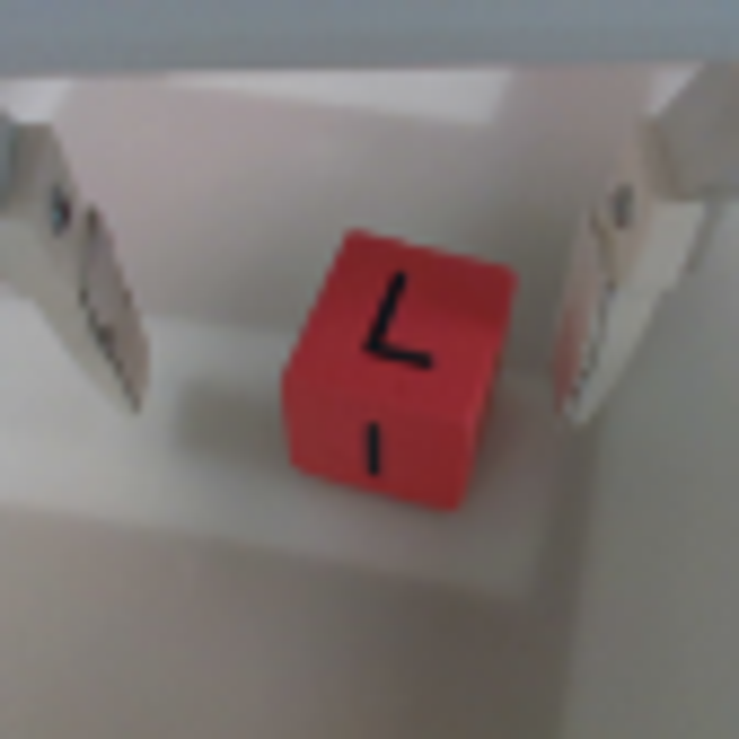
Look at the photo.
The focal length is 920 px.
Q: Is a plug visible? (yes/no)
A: no
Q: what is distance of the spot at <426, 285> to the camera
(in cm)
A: approx. 16.7 centimetres
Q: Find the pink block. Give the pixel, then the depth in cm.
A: <400, 365>, 15.8 centimetres
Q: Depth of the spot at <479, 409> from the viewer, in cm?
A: approx. 16.1 centimetres
